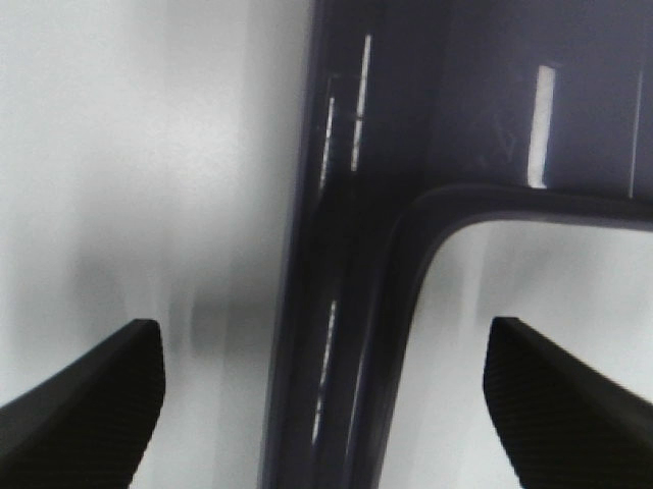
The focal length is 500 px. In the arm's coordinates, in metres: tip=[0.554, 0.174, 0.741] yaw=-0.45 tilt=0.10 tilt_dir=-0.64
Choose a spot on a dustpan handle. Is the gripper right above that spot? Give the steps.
Dustpan handle: pixel (338, 306)
Where the gripper would land: (312, 286)
Offset right in the image: about 0.008 m
Offset up in the image: about -0.007 m
Image right, in the arm's axes = (cos(yaw), sin(yaw)) = (cos(-0.45), sin(-0.45)) = (0.900, -0.435)
Image up, in the arm's axes = (-sin(yaw), cos(yaw)) = (0.435, 0.900)
Move = offset right * image right + offset up * image up = 0.008 * (0.900, -0.435) + (-0.007) * (0.435, 0.900) = (0.004, -0.010) m
Goal = tip + move = (0.554, 0.174) + (0.004, -0.010) = (0.558, 0.164) m
Length of the move = sqrt(0.004^2 + (-0.010)^2) = 0.011 m
Lined up (within 0.02 m)? 0.011 < 0.02, so yes
